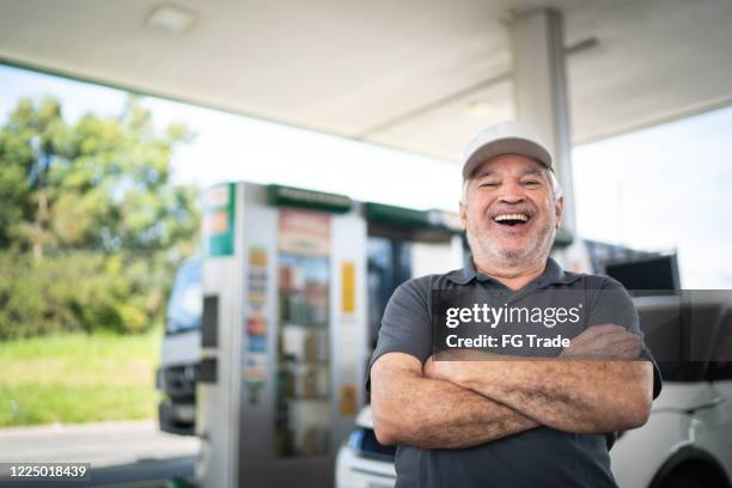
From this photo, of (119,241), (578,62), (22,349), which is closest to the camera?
(578,62)

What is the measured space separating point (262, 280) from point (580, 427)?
168 inches

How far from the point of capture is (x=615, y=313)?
163cm

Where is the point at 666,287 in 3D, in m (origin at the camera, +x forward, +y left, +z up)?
(1.92, -0.87, -0.13)

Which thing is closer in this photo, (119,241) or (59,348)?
(59,348)

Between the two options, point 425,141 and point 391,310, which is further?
point 425,141

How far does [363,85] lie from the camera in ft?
25.3

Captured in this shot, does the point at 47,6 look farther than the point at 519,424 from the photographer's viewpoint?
Yes

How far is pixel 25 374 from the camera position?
12.7m

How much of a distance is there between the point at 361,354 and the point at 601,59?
12.8ft

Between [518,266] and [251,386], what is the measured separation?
4036mm

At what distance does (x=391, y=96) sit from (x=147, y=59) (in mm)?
2791

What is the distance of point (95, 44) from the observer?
6.60m

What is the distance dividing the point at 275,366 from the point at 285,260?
90 cm

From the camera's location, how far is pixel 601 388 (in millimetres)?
1474

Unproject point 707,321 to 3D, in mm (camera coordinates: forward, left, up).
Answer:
(1814, -926, -209)

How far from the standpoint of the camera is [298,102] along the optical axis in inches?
321

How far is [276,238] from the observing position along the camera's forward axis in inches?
222

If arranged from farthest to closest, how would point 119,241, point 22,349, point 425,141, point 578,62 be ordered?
point 119,241, point 22,349, point 425,141, point 578,62

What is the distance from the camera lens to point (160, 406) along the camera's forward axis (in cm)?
813

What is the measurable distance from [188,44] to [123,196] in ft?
33.2

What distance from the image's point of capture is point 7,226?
45.7 ft

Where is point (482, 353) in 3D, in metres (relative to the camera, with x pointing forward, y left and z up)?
(1.58, -0.28, -0.26)
